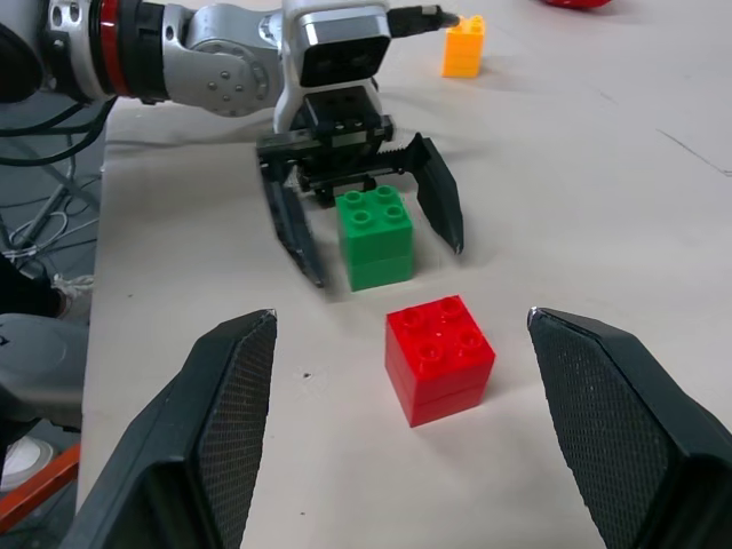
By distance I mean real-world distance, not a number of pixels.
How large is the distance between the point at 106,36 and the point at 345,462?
255mm

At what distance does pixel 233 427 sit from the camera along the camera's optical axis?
72 millimetres

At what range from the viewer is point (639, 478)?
0.214ft

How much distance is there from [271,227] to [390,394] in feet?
0.403

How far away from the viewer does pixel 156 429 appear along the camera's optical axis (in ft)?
0.204

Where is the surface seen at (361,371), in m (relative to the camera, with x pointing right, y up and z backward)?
(0.000, -0.041, -0.193)

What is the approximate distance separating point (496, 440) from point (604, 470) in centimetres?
10.2

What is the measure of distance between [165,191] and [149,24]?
0.094 metres

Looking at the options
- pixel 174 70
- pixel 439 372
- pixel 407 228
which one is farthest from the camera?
pixel 174 70

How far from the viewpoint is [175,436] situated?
6.1 centimetres

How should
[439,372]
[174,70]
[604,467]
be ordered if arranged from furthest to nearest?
1. [174,70]
2. [439,372]
3. [604,467]

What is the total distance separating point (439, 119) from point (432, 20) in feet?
0.383

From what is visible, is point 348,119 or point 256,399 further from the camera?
point 348,119

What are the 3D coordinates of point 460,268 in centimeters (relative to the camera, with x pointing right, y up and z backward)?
(5.1, 0.3, -23.2)

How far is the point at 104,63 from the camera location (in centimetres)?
25.3

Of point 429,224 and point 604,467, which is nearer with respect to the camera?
point 604,467

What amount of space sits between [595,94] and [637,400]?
0.361 m

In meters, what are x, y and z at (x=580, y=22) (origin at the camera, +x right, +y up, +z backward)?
(0.223, 0.257, -0.456)

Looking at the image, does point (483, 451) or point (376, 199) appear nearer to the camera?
point (483, 451)

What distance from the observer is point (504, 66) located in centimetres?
39.0

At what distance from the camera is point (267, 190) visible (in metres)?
0.231

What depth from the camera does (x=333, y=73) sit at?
0.697 ft

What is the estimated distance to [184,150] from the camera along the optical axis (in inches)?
12.41
